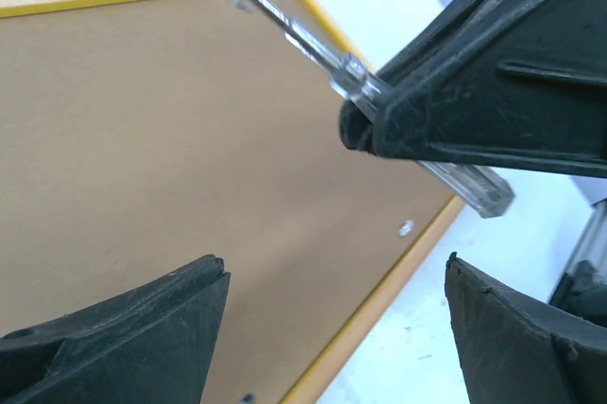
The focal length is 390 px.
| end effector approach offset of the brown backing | 12.4 cm. |
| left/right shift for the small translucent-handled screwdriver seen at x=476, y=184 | Right by 4.5 cm. |
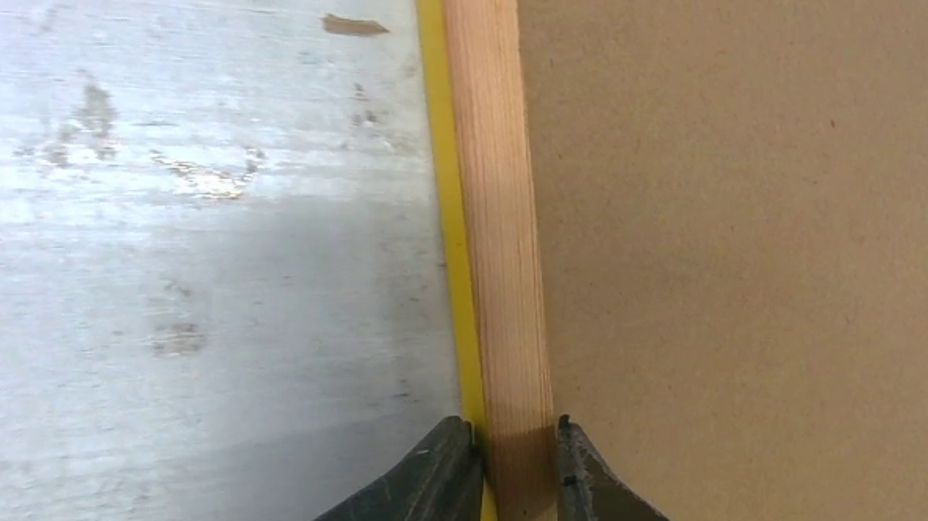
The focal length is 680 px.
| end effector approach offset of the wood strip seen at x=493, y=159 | 4.2 cm. |
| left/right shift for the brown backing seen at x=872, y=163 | Right by 9.6 cm. |
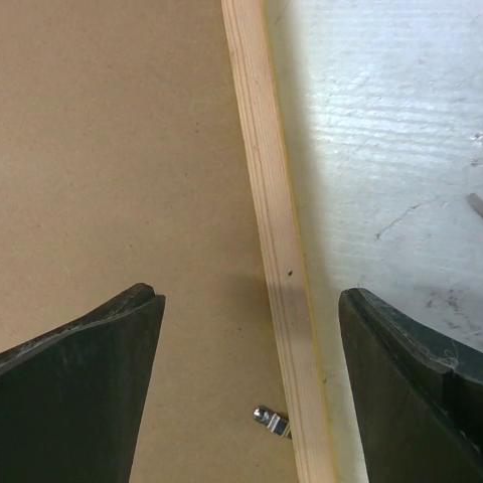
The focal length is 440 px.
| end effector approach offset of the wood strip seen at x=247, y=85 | 8.6 cm. |
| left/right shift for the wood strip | Left by 0.1 cm. |
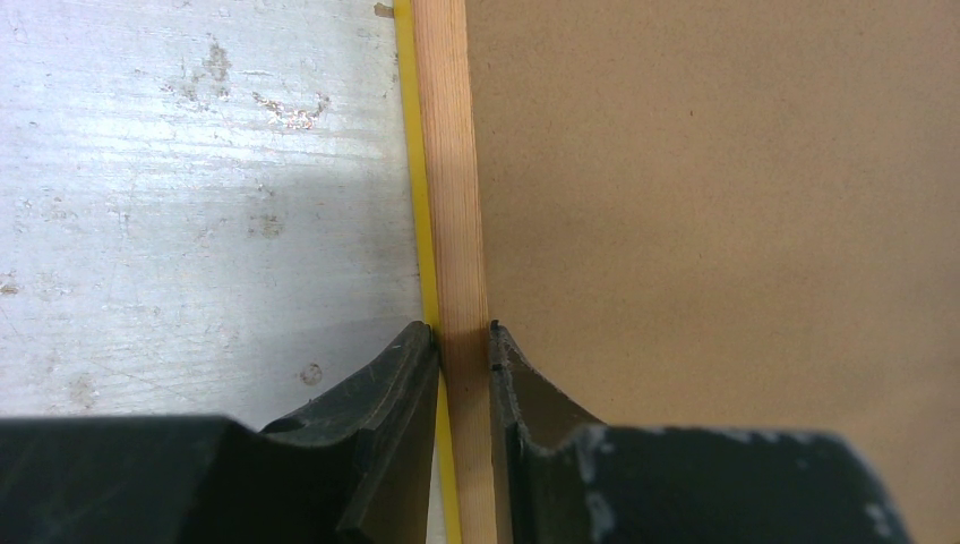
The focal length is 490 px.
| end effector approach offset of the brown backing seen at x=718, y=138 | 6.8 cm. |
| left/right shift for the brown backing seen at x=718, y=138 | Right by 9.1 cm. |
